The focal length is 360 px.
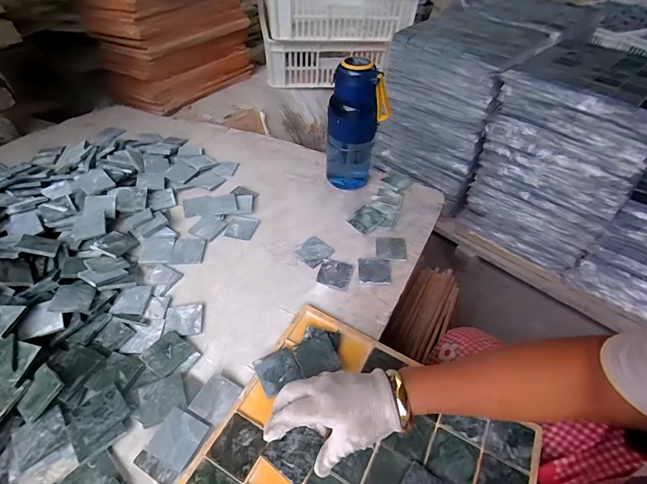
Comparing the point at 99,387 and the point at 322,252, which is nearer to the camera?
the point at 99,387

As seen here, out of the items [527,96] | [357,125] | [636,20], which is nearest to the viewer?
[357,125]

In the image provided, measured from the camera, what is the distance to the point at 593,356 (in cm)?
35.4

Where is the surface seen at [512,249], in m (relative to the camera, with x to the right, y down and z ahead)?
(0.559, 0.022, 1.081)

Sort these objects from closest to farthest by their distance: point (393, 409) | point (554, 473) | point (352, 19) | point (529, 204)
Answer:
point (393, 409) → point (554, 473) → point (529, 204) → point (352, 19)

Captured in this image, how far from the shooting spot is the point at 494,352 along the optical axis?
0.381 m

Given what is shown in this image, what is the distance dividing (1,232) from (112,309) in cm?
25.4

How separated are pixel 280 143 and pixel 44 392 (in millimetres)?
615

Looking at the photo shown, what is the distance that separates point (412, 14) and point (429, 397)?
1.220 metres

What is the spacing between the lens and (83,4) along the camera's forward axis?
0.863 m

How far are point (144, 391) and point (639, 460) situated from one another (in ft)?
1.866

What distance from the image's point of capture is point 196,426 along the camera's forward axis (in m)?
0.405

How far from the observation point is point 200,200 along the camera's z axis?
66.4 centimetres

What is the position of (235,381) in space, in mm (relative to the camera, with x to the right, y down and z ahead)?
(-108, 172, 449)

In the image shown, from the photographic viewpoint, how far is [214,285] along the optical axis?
1.804 ft

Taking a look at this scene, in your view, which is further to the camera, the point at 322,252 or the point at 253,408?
the point at 322,252

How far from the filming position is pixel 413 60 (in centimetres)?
107.0

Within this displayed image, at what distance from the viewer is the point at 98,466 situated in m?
0.384

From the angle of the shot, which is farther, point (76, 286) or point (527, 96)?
point (527, 96)

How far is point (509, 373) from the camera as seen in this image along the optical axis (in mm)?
359

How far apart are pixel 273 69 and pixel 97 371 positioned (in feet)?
3.241

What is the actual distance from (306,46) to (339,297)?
2.862 feet

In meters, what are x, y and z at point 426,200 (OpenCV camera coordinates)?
(0.198, -0.080, 0.701)
